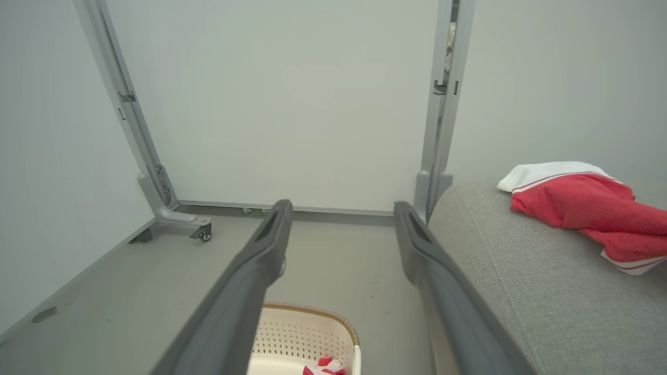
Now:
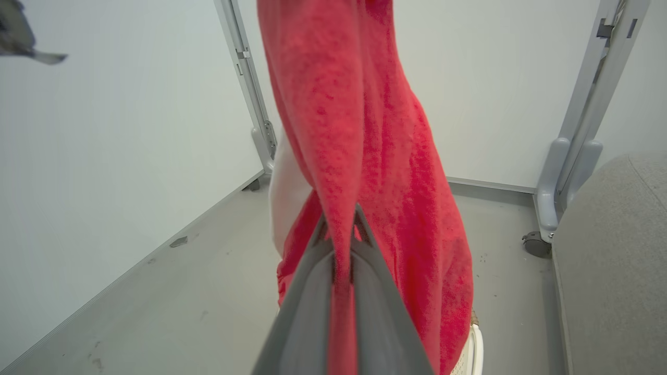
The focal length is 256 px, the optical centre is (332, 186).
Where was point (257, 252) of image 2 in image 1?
[146, 313]
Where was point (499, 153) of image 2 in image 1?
[380, 185]
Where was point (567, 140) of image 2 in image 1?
[427, 172]
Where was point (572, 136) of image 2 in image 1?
[431, 169]
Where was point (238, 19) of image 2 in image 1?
[121, 61]
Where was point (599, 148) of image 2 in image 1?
[450, 176]
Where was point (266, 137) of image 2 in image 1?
[158, 182]
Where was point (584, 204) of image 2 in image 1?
[434, 225]
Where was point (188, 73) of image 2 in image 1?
[54, 118]
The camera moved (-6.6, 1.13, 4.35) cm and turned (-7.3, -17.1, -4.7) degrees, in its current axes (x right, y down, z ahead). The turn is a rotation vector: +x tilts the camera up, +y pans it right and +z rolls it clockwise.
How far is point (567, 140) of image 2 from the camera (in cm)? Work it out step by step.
In image 1: (427, 172)
Lens distortion: too large to triangulate
Estimated depth: about 61.5 cm
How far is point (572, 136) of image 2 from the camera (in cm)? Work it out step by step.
In image 1: (431, 169)
Lens distortion: too large to triangulate
Estimated depth: about 61.5 cm
